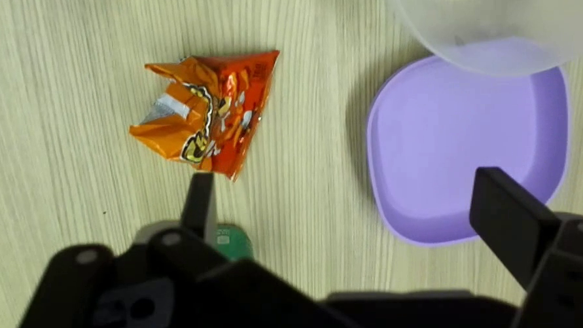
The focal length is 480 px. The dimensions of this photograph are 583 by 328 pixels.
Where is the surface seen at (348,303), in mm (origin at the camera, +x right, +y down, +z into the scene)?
(11, 26, 93)

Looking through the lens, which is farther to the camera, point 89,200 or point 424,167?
point 424,167

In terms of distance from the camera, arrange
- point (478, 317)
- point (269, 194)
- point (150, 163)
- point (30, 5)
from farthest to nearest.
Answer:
point (269, 194)
point (150, 163)
point (30, 5)
point (478, 317)

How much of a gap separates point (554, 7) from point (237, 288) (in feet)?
1.360

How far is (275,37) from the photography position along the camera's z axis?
1.297 feet

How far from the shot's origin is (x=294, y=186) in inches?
17.74

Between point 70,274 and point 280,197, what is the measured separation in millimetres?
356

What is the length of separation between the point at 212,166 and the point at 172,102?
2.43 inches

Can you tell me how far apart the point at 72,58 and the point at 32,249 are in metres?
0.182

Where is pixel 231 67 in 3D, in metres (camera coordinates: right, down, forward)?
(-0.045, -0.072, 0.353)

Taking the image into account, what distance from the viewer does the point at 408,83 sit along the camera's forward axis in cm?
42.9

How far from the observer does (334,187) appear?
0.458 metres

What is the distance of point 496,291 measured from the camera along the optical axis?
21.29 inches

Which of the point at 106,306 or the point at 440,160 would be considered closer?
the point at 106,306

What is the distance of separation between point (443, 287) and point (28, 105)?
1.448 feet

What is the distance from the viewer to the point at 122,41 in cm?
37.3

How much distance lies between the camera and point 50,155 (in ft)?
1.300

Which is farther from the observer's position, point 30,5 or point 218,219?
point 218,219

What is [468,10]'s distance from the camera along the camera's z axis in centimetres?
41.3

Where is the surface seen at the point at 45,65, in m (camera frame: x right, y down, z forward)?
(-0.199, -0.080, 0.368)

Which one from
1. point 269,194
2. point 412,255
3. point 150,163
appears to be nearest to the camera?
point 150,163

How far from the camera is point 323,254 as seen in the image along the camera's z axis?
1.587ft

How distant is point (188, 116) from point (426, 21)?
200 millimetres
